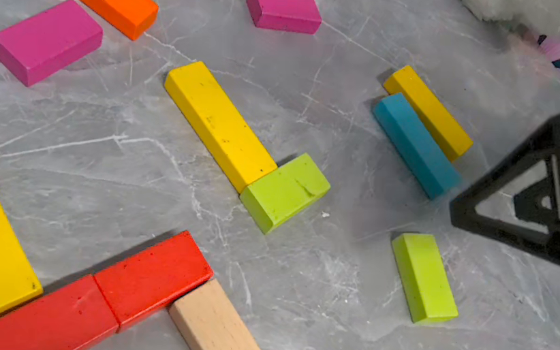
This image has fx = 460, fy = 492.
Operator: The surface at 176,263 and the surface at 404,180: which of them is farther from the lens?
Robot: surface at 404,180
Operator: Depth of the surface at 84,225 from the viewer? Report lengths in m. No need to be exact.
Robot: 0.25
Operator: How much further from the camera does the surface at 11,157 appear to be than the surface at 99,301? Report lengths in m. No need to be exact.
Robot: 0.03
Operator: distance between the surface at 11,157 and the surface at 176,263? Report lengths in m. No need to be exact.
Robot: 0.11
